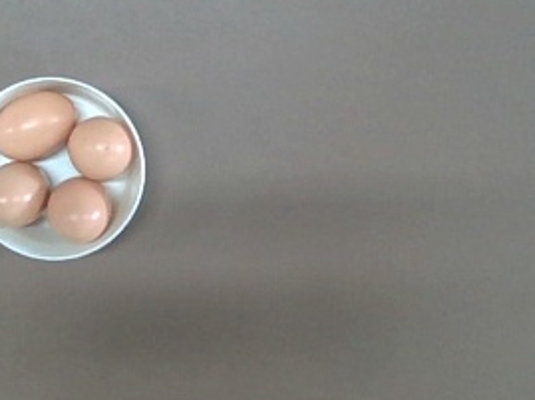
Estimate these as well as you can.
If the bowl near x=32, y=241 were set centered on the brown egg near x=100, y=144, would some of the brown egg near x=100, y=144 still show around it when seen from above?
no
In a largest-first ranking, would it be wrong to place the bowl near x=32, y=241 ahead of the top egg near x=32, y=124?
no
